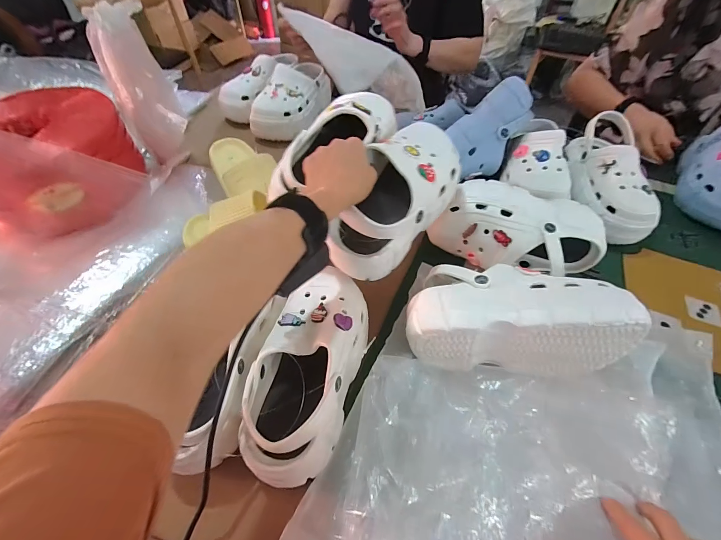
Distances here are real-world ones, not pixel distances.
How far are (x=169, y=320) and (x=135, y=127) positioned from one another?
23.49 inches

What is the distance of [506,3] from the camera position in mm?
2185

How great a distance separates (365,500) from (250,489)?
4.93 inches

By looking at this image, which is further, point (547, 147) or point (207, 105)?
point (207, 105)

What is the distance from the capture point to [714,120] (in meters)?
0.804

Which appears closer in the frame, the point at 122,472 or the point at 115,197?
the point at 122,472

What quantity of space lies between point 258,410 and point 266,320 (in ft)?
0.355

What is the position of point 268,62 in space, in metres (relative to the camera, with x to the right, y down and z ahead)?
(-0.220, -0.499, 0.798)

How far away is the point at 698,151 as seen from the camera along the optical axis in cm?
68.3

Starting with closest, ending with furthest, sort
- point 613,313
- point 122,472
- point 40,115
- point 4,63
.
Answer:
1. point 122,472
2. point 613,313
3. point 40,115
4. point 4,63

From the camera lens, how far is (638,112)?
2.444ft

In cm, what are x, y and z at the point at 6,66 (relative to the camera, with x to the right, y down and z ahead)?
(-72.8, -42.0, 68.3)

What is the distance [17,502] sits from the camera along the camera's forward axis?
11.5 cm

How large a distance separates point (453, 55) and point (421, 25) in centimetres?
13.7

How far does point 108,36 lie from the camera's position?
515 mm

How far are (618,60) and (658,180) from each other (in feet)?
1.157

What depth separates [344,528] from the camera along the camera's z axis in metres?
0.296

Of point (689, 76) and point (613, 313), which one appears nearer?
point (613, 313)

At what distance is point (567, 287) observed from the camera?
37.4 cm

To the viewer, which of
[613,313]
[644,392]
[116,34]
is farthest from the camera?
[116,34]

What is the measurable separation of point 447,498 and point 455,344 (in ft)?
0.493

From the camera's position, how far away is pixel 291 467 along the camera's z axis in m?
0.305

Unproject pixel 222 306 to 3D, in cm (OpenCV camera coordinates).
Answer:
(-8.6, 2.3, 20.7)
